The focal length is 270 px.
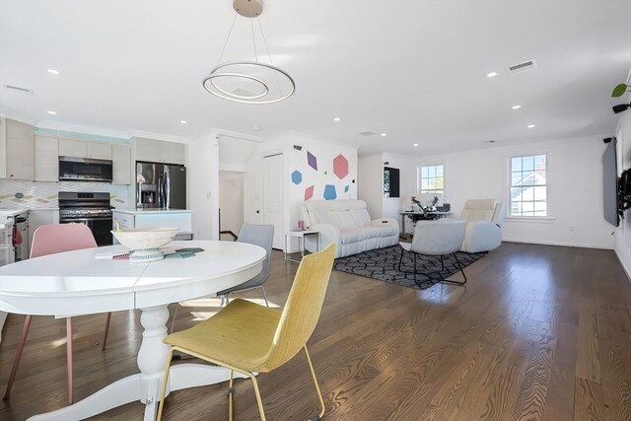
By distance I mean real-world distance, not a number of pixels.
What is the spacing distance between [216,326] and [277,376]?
639mm

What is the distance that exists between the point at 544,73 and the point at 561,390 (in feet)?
10.6

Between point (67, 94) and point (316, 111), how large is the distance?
3.36m

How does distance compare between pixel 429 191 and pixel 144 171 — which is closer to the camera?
pixel 144 171

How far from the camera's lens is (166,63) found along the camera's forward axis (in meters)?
2.80

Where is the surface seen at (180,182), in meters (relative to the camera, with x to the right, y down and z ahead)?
(-2.92, -0.60, 5.93)

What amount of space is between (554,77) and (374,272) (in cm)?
322

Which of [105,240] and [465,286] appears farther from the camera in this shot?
[105,240]

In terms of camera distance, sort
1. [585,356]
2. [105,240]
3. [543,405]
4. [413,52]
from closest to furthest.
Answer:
1. [543,405]
2. [585,356]
3. [413,52]
4. [105,240]

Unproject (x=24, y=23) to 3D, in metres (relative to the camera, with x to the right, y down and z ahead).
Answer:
(-2.31, -1.48, 2.17)

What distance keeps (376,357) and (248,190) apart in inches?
210

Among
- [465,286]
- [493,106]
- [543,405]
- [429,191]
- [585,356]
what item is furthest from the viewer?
[429,191]

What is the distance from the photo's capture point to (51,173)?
4.84 metres

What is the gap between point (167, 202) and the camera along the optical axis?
18.6 ft

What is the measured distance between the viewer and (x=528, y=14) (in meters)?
2.09

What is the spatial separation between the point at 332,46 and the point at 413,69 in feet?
3.33

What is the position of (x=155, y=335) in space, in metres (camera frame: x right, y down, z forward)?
(-0.82, 0.64, 1.40)

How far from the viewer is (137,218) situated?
3.76 metres

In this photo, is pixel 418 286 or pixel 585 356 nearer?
pixel 585 356

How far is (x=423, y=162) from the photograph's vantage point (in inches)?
329

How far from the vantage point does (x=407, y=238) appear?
24.6 feet

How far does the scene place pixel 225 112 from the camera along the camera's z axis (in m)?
4.37

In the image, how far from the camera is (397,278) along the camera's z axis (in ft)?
12.1
